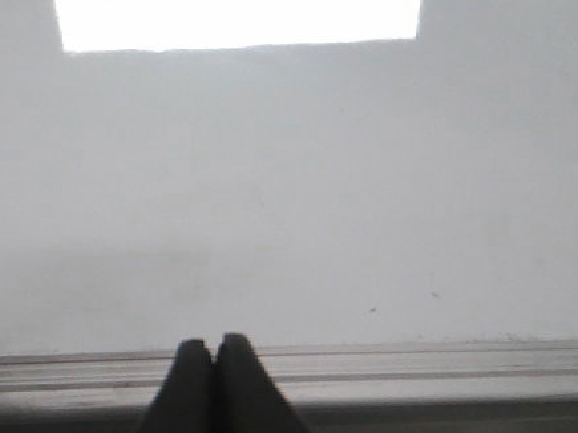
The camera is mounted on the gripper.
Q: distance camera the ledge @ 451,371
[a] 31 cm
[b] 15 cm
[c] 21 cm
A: c
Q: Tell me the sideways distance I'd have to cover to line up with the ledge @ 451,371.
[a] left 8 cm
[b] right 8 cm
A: b
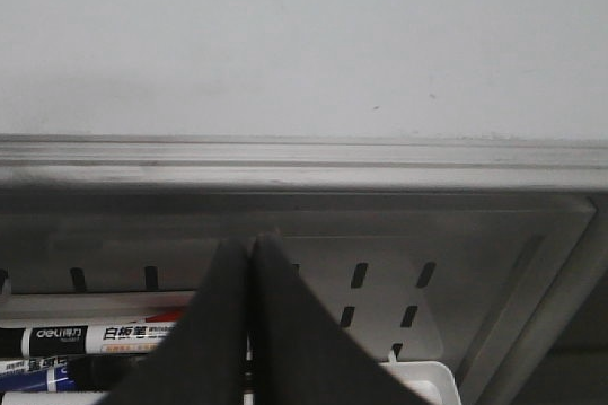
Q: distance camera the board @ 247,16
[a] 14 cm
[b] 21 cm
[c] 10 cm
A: b
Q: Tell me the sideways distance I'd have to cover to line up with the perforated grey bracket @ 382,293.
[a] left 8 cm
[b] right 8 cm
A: b
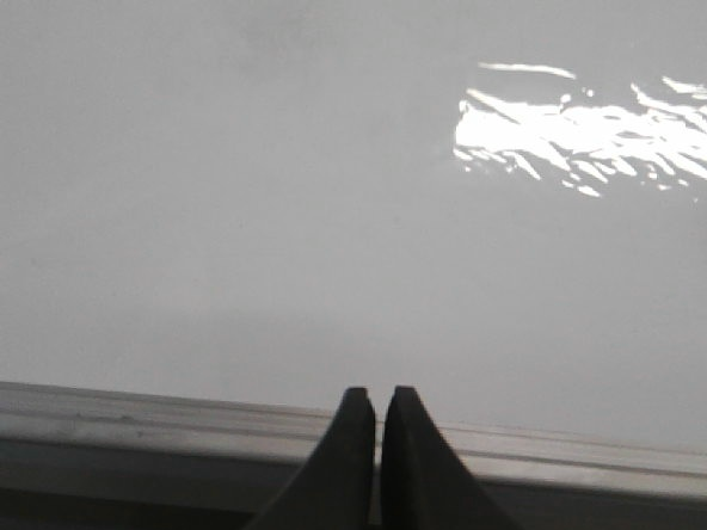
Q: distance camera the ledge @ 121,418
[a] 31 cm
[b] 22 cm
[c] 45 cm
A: b
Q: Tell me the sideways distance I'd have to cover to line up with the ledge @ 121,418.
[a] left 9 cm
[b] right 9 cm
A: a
